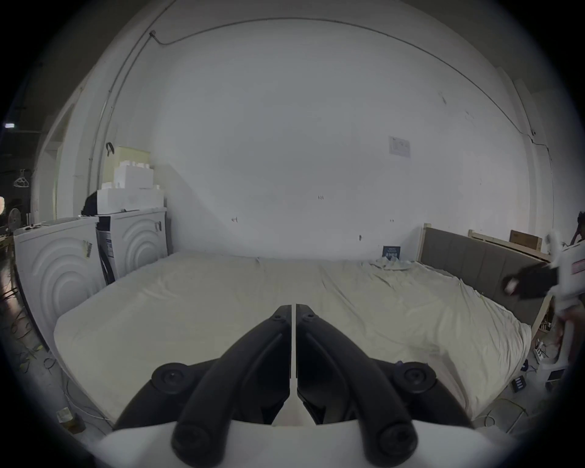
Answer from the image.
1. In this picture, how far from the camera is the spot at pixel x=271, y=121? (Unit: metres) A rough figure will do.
Approximately 1.16 m.
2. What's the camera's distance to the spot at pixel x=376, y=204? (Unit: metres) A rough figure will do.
Approximately 1.24 m.
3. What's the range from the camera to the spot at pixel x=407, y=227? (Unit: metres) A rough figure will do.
Approximately 1.27 m.
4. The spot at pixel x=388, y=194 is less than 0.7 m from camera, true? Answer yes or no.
No.
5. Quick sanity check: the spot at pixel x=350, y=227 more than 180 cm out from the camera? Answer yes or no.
No.
